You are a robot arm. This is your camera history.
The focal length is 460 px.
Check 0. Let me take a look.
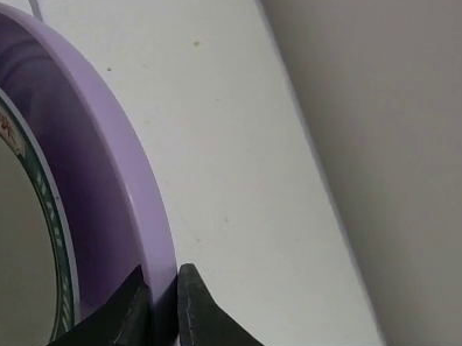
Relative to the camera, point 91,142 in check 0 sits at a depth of 0.142 metres.
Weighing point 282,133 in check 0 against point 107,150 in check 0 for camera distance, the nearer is point 107,150 in check 0.
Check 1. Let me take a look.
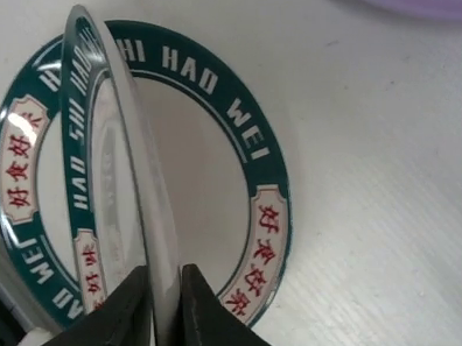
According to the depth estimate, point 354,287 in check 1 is 0.215 metres from the camera.
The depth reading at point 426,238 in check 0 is 0.510 metres.
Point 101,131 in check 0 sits 0.119 metres from the camera.
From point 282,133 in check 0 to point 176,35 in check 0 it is 0.148 metres.
